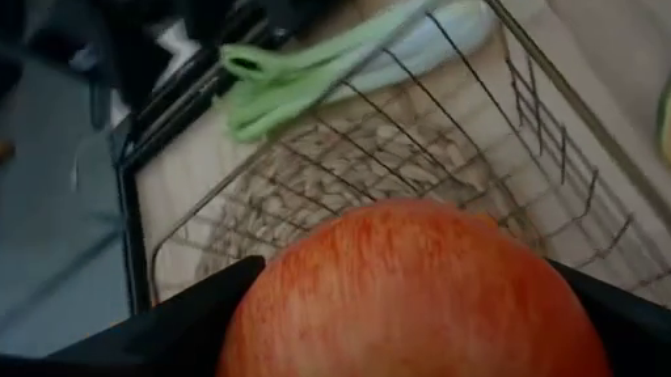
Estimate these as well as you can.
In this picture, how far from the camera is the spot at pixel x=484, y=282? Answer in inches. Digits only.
2.6
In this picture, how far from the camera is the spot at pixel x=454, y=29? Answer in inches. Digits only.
13.2
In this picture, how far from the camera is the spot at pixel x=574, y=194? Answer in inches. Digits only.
10.9
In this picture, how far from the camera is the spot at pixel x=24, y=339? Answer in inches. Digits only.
100.3
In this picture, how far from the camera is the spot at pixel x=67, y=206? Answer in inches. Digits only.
103.8
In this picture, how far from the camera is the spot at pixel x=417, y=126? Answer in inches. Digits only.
14.1
